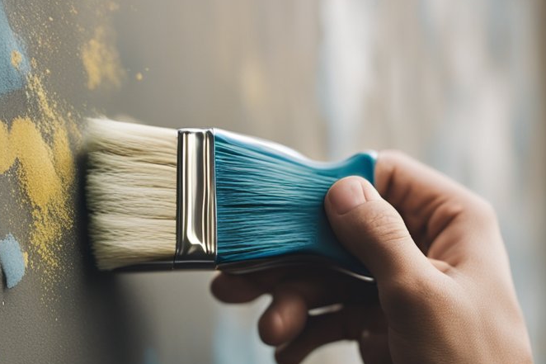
- How big is the paintbrush along its longest side?
A: 129 mm
B: 68 mm
- A
- Guess the length of the metal ferrule at [196, 200].
A: 134 mm
B: 63 mm
- B
- What's the distance from my viewpoint to the paintbrush?
A: 439 mm
B: 764 mm
- A
